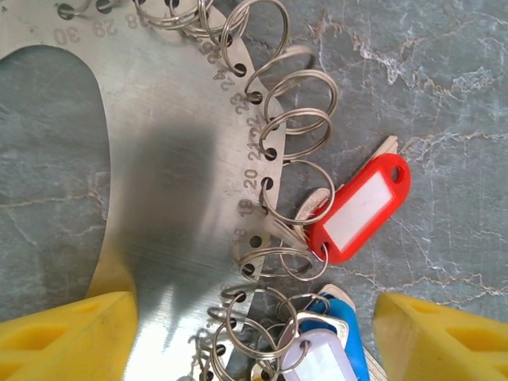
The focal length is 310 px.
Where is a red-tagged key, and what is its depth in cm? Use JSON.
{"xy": [360, 209], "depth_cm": 11.1}
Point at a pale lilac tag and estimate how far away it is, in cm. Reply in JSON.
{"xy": [316, 362], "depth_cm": 10.2}
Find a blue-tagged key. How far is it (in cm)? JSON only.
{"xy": [355, 347], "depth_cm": 11.1}
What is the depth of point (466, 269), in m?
0.134
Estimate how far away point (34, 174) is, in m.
0.087
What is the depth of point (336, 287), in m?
0.116
